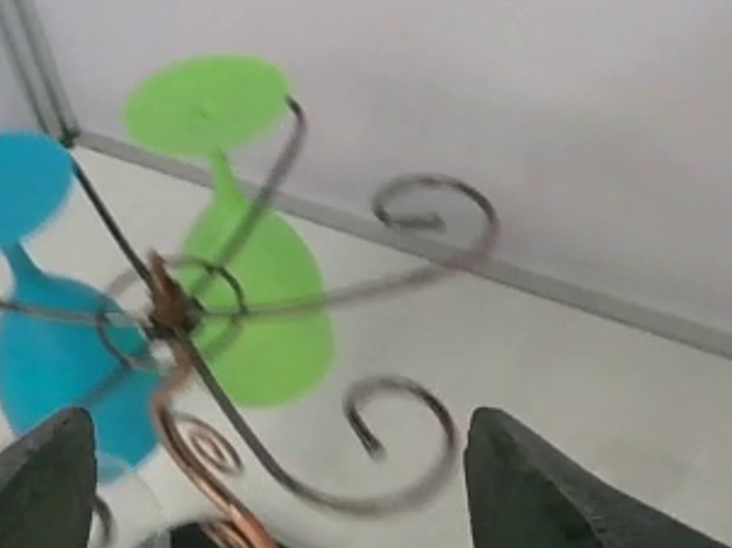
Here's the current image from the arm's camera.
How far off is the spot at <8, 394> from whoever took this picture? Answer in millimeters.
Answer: 440
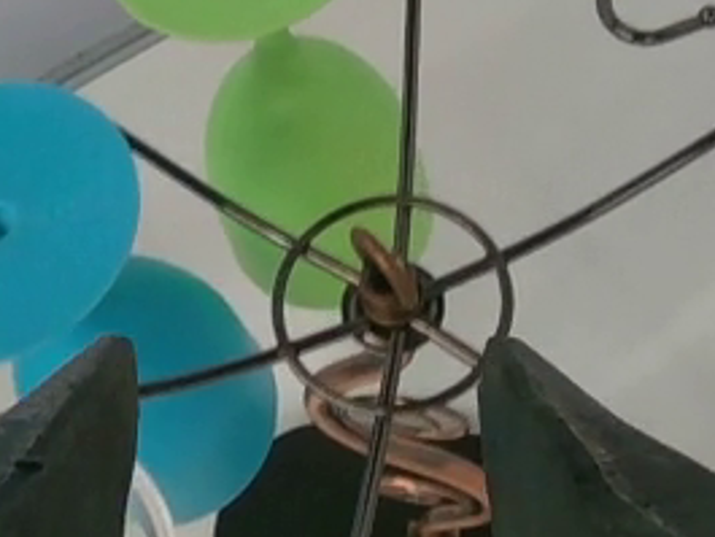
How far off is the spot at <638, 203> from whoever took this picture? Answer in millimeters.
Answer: 606
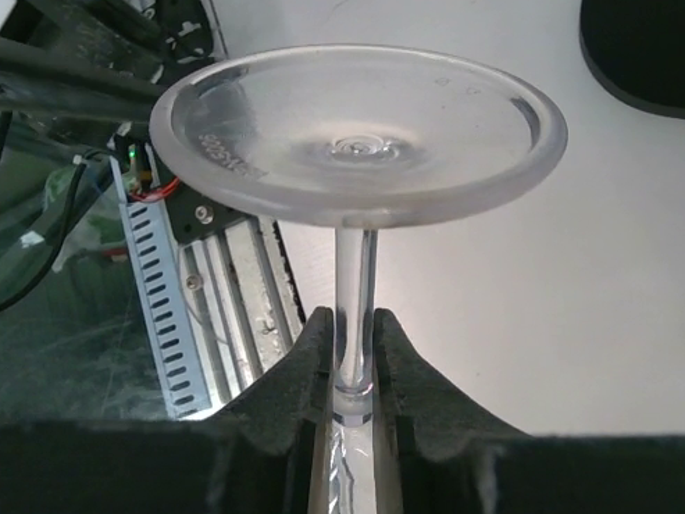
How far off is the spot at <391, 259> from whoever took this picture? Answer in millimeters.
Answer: 356
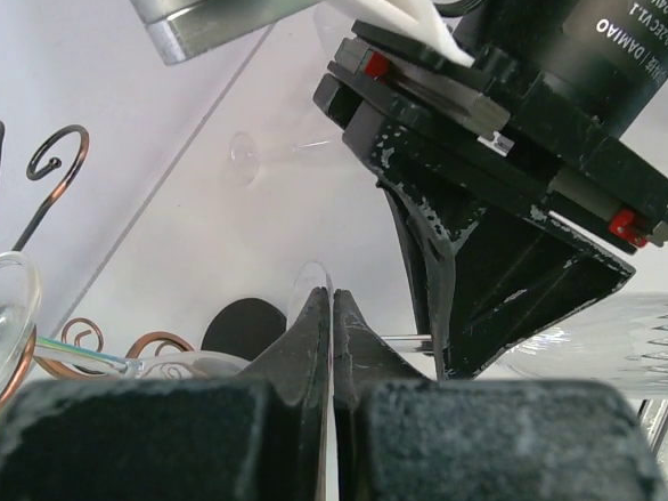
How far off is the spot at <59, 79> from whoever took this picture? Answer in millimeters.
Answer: 603
